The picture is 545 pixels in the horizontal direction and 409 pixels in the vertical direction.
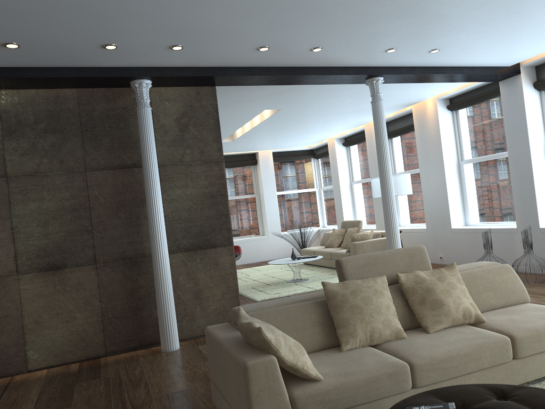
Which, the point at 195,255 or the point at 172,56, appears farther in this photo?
the point at 195,255

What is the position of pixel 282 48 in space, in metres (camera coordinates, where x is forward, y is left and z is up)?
(4.86, -0.11, 1.60)

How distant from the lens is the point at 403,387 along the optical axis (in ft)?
9.01

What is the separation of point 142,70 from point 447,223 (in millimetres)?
6002

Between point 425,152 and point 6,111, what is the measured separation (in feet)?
22.6

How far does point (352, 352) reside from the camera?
3029 millimetres

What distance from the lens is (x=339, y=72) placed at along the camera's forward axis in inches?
225

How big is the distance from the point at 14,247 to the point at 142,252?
1272 mm

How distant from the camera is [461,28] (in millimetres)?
4866

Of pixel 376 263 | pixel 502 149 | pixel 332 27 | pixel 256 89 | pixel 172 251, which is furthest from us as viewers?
pixel 502 149

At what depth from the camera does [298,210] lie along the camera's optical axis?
44.8ft

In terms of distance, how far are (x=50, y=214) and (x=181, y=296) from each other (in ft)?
5.42

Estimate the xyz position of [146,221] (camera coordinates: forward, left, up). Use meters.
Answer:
(5.27, 1.41, -0.19)

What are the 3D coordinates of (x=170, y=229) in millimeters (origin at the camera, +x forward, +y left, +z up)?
(5356, 1163, -281)

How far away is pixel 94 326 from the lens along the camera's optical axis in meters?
5.03

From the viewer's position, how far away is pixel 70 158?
503cm

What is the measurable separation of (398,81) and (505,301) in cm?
361

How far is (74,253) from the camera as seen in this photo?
16.4 feet

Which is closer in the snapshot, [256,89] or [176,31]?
[176,31]

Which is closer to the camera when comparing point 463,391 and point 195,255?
point 463,391

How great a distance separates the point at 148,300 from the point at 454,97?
634 centimetres

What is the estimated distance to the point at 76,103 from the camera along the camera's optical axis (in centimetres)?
508

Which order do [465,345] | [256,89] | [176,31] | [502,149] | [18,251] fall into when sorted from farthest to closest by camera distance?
[502,149] → [256,89] → [18,251] → [176,31] → [465,345]
